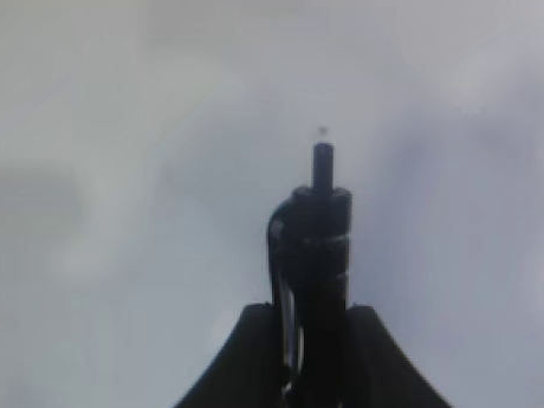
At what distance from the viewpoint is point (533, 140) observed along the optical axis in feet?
0.749

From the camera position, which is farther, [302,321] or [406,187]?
[406,187]

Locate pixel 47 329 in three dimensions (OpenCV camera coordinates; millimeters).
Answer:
(-86, 48, 230)

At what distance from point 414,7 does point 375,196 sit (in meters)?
0.079

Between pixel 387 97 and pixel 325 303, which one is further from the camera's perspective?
pixel 387 97

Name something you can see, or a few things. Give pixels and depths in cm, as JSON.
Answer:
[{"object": "black pen", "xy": [323, 227], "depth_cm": 10.4}, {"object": "white desk", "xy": [98, 287], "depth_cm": 23.1}]

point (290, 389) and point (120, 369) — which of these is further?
point (120, 369)

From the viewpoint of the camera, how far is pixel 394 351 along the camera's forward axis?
98mm

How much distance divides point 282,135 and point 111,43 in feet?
0.259

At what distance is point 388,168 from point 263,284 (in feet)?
0.221

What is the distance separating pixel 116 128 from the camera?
236mm

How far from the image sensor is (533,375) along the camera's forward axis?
8.67 inches

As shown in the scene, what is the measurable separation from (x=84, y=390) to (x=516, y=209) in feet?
0.592

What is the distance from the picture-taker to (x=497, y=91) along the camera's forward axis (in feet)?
0.756

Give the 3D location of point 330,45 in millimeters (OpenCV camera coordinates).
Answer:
(24, -64, 235)

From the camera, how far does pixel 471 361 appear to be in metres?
0.222

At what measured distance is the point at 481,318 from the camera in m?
0.223

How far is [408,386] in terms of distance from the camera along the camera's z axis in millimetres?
86
